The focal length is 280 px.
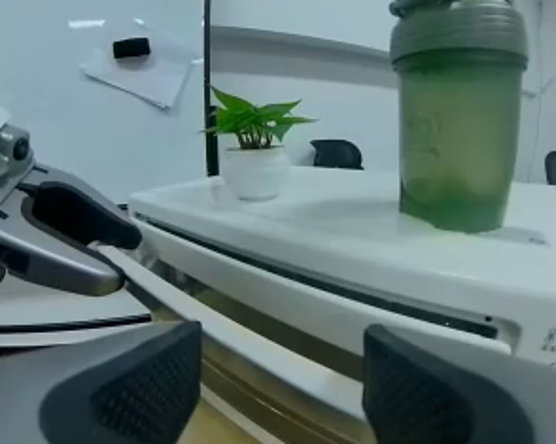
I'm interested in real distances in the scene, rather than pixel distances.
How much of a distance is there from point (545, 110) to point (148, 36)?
124.22 inches

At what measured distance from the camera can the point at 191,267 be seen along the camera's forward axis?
0.230 m

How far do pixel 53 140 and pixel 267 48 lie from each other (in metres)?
0.964

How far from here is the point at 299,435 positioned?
0.236m

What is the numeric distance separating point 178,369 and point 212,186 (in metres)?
0.251

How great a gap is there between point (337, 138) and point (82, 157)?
116.5 cm

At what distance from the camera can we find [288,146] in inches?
52.73

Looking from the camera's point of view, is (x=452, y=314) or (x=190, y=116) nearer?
(x=452, y=314)

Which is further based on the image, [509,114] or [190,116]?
[190,116]

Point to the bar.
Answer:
[250, 359]

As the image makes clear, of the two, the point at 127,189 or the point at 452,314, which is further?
the point at 127,189

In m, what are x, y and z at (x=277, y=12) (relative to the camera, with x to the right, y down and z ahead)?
(-0.010, -0.867, 0.989)

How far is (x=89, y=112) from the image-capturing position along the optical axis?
753 millimetres

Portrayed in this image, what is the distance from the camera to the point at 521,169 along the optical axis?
2.052 meters

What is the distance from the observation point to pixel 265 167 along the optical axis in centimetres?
22.4

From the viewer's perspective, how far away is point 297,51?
1221 millimetres

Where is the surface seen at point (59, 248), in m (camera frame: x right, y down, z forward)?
(-0.143, 0.021, 0.163)

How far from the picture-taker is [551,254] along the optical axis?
113mm
